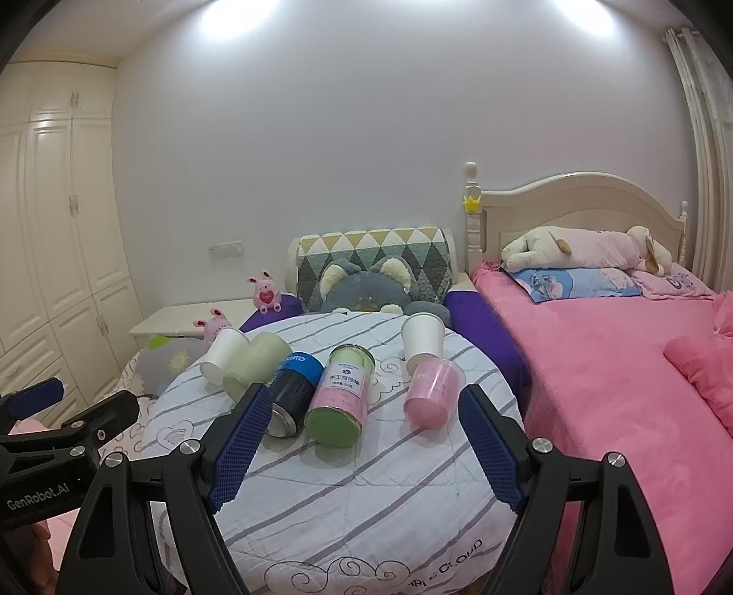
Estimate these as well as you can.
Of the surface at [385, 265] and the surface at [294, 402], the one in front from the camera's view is the surface at [294, 402].
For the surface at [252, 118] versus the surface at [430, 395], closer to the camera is the surface at [430, 395].
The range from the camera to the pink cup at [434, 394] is 30 cm.
